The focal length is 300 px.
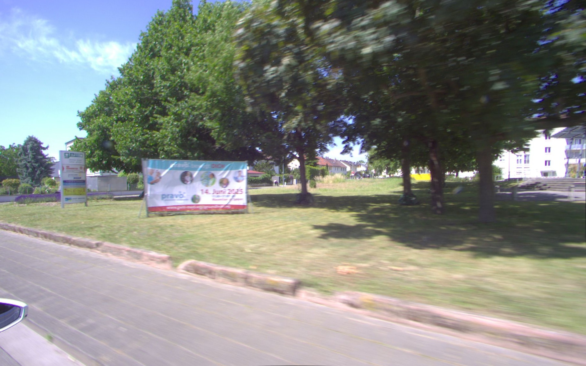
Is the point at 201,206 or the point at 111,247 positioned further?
the point at 201,206

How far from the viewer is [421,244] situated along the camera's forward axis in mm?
5920

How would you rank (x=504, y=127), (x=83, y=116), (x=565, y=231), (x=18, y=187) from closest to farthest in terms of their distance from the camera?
(x=504, y=127) < (x=565, y=231) < (x=83, y=116) < (x=18, y=187)

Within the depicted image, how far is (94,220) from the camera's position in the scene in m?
10.3

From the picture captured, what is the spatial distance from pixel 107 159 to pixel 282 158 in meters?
15.7

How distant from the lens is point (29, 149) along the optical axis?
68833 mm

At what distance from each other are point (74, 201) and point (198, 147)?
7504 millimetres

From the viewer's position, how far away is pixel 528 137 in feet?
19.1

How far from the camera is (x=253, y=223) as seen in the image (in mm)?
8884

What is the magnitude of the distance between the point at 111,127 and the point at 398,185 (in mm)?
31516

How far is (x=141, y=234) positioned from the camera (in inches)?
273

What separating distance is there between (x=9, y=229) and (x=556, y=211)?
18.8 meters

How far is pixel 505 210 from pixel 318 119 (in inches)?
365

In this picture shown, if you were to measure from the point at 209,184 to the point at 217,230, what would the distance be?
12.8 ft

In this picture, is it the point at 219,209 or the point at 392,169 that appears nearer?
the point at 219,209

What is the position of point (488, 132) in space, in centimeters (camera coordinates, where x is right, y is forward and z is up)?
(377, 579, 105)

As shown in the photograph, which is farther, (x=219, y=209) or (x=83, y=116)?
(x=83, y=116)

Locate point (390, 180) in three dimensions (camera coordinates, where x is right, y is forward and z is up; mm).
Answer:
(13386, 41353, 1030)

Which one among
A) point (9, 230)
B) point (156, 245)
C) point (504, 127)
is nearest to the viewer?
point (504, 127)

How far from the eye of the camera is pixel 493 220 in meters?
8.77

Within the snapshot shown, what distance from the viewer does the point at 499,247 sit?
5.44m

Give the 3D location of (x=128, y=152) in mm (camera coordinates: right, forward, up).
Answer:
(-9449, 17191, 2000)

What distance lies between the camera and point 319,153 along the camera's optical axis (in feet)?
57.8
